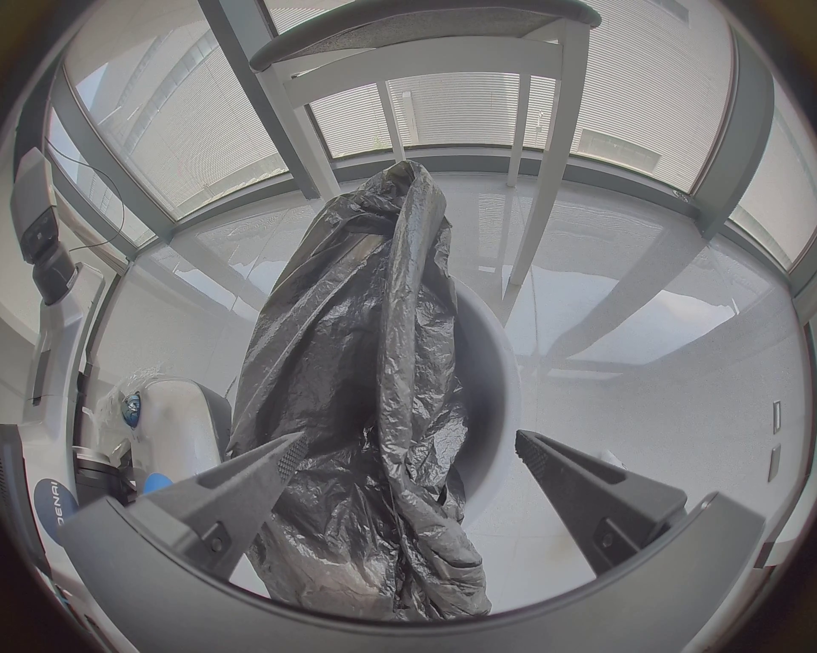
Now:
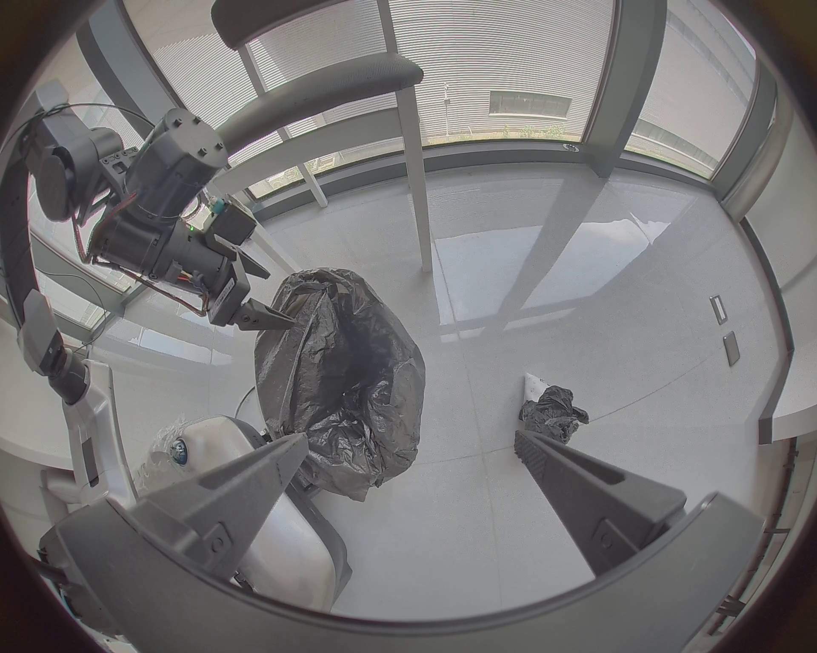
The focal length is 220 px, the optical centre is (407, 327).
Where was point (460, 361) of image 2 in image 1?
[529, 409]
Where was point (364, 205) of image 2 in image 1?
[451, 191]
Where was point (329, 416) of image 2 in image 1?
[335, 452]
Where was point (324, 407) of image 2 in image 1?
[331, 435]
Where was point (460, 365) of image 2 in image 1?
[527, 415]
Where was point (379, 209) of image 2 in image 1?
[468, 198]
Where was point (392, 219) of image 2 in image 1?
[481, 212]
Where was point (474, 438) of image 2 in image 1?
[514, 513]
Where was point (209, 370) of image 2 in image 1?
[226, 319]
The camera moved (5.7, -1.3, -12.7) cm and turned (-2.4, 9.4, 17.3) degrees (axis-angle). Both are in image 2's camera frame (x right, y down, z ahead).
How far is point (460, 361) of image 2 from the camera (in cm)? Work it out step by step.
Match in image 1: (529, 409)
Lens distortion: too large to triangulate
Depth ≈ 48.5 cm
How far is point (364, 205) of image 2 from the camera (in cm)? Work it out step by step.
Match in image 1: (451, 191)
Lens distortion: too large to triangulate
Depth ≈ 69.1 cm
